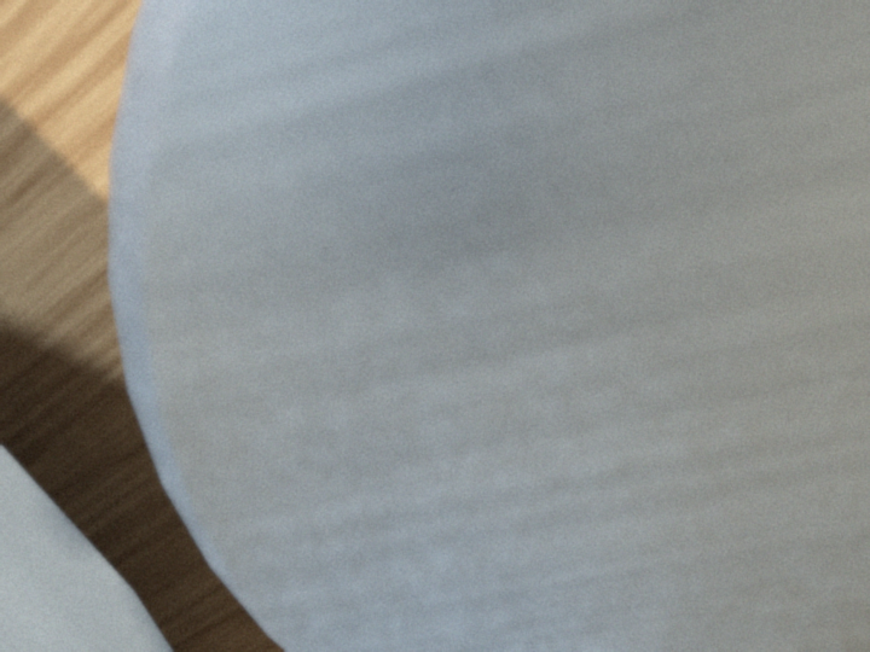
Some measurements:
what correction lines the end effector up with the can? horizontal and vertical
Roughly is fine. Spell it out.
Right: zero centimetres; up: six centimetres
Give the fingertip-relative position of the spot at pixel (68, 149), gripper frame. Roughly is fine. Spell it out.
Left: four centimetres; up: six centimetres; forward: one centimetre
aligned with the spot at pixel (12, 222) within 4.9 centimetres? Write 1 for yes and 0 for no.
0
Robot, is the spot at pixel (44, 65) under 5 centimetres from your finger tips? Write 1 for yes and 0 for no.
0
